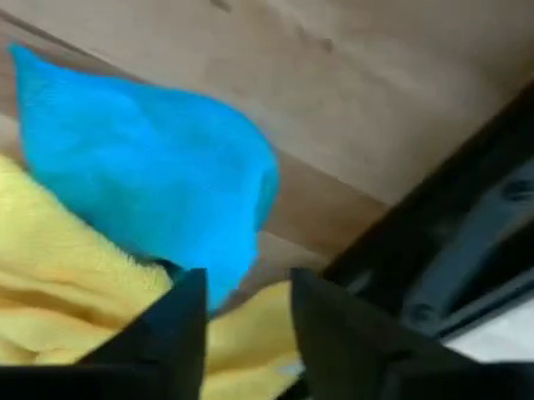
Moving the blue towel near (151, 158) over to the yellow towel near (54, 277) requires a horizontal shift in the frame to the left.
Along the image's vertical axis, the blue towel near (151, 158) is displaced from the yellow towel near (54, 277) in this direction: up.
